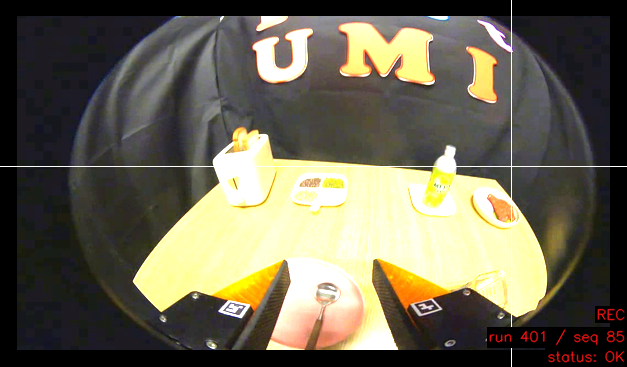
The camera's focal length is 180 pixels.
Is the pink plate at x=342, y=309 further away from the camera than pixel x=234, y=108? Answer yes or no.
No.
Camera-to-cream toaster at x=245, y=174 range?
438 millimetres.
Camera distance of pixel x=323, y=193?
522 millimetres.
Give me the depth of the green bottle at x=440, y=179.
371 millimetres.
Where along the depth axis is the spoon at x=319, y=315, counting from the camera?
214 millimetres.
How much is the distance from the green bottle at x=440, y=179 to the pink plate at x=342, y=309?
396 millimetres.
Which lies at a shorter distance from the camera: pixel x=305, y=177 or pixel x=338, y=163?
Pixel x=305, y=177.
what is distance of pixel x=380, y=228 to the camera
393 millimetres.
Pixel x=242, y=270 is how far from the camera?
311 millimetres.
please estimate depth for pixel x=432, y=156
627 millimetres.
